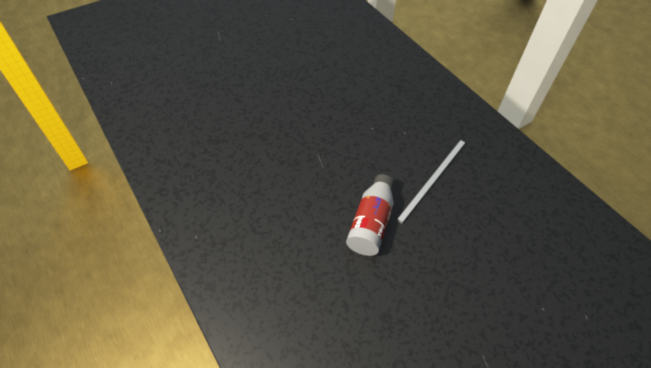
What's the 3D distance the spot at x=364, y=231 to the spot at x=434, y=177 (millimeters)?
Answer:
179mm.
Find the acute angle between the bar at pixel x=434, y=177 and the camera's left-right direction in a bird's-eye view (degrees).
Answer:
53 deg.
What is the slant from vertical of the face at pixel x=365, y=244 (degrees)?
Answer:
0 deg.
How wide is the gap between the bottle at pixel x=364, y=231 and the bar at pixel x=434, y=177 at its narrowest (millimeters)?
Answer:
16mm.
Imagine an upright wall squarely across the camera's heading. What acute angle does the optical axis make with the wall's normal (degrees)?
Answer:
54 deg.
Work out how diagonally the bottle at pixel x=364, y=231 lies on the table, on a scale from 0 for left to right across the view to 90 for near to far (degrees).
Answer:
71 deg.
